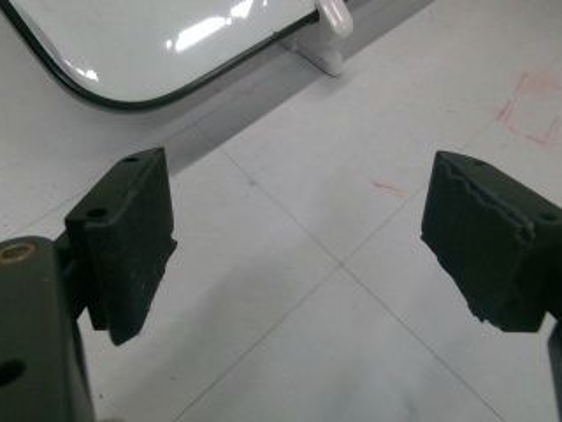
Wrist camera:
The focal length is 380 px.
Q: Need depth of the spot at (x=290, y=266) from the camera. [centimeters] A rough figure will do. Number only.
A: 14
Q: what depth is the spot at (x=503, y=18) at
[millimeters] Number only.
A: 227
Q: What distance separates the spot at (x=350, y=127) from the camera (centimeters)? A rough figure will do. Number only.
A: 18
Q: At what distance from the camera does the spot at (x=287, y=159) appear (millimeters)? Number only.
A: 169
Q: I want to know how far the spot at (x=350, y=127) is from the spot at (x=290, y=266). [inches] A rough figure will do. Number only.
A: 3
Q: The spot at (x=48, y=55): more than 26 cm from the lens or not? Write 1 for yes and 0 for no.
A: 0
